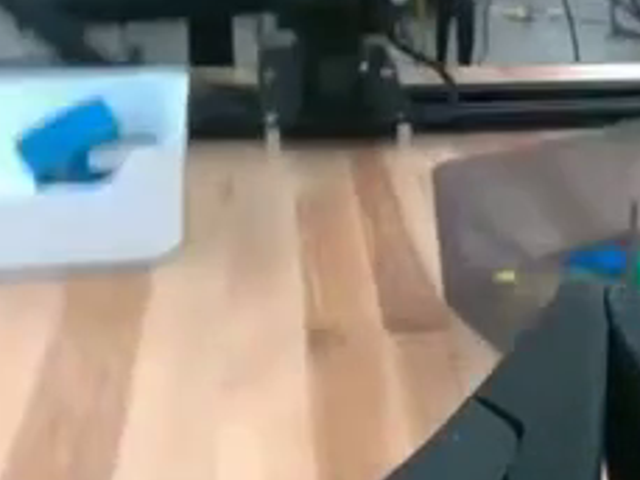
**Question:** The spot at (280, 283) is how far from the camera, in cm? Return JSON.
**Answer:** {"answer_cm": 57.4}

**Question:** With the spot at (462, 420) as zero, what's the depth of the spot at (540, 73), in cm? Return JSON.
**Answer:** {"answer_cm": 80.8}

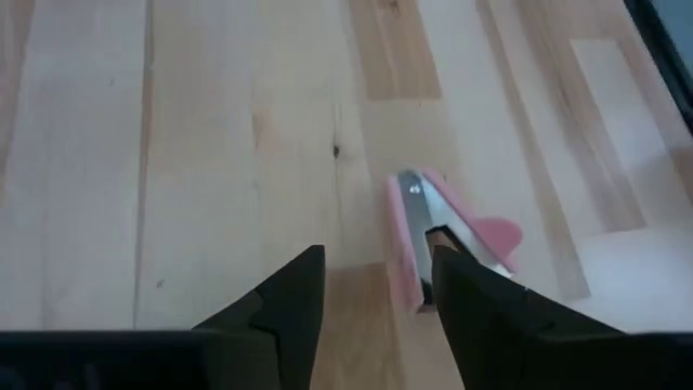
**Question:** The spot at (599, 232) is how far from the camera, in cm? Return JSON.
**Answer:** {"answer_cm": 16.0}

**Question:** With the spot at (188, 361) as zero, what's the depth of the spot at (640, 222), in cm? Return JSON.
**Answer:** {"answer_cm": 13.0}

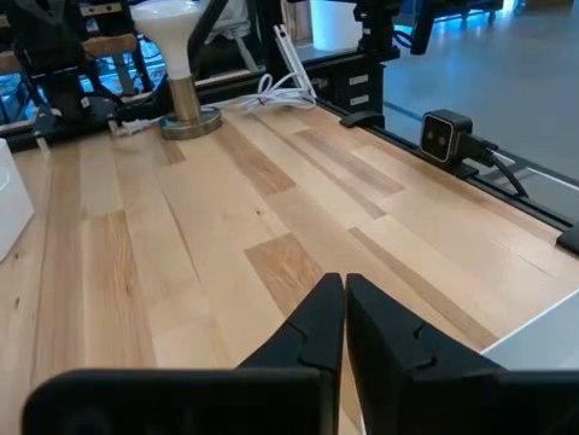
**Question:** The spot at (305, 273) is how far from the camera, in cm? Return JSON.
**Answer:** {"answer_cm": 30.8}

**Question:** With the spot at (506, 226) as zero, what's the depth of the spot at (510, 42), in cm? Return JSON.
**Answer:** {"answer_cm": 360.2}

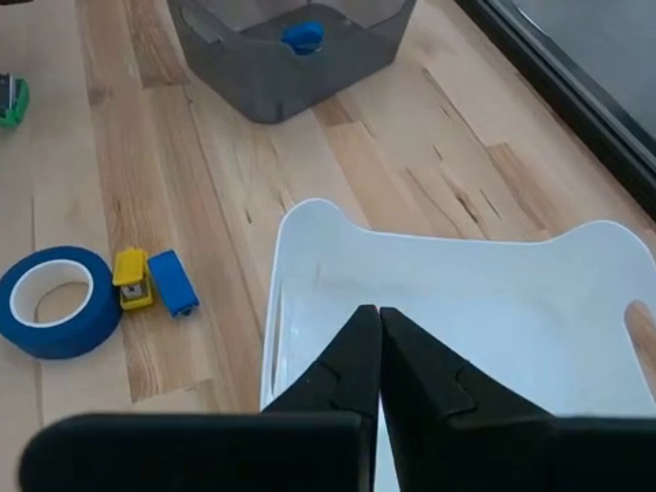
**Question:** The spot at (431, 327) is how far from the camera, in cm? Return JSON.
**Answer:** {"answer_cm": 28.3}

